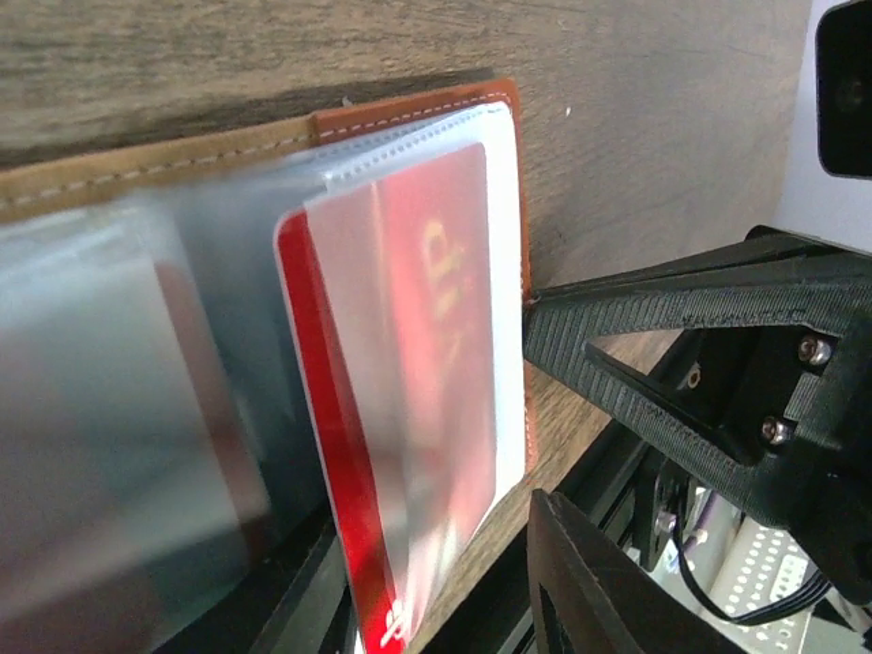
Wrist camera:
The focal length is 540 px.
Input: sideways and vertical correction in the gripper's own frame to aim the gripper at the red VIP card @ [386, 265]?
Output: Move the gripper 0.9 centimetres to the left and 4.6 centimetres up.
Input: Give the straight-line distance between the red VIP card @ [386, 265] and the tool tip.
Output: Something like 4.8 centimetres.
